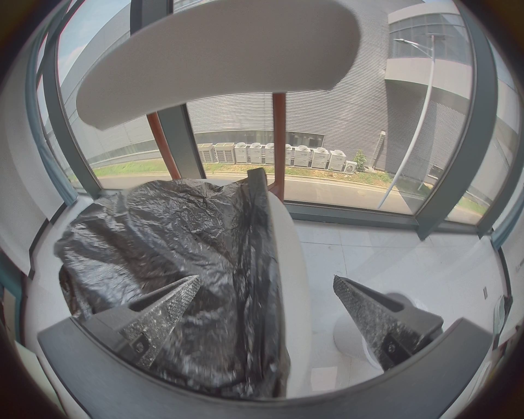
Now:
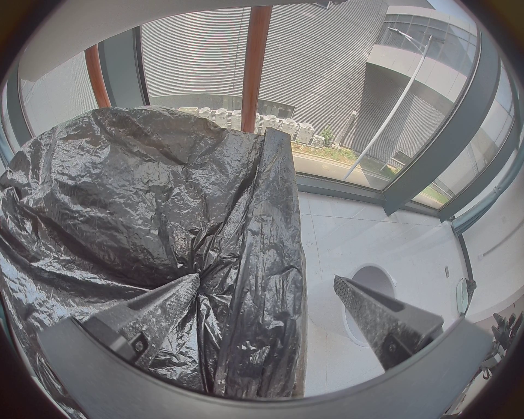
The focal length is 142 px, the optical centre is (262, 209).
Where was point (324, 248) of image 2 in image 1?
[352, 278]
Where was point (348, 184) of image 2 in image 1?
[378, 212]
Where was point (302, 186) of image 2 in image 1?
[331, 218]
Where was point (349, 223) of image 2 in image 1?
[379, 252]
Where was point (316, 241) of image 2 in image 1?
[345, 271]
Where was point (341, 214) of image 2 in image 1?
[371, 244]
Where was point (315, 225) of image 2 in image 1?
[344, 255]
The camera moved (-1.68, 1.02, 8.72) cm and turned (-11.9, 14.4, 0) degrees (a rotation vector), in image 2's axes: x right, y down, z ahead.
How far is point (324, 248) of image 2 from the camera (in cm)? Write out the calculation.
Match in image 1: (352, 278)
Lens distortion: too large to triangulate
Depth by eye: about 57.7 cm
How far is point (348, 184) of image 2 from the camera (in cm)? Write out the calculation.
Match in image 1: (378, 212)
Lens distortion: too large to triangulate
Depth by eye: about 75.2 cm
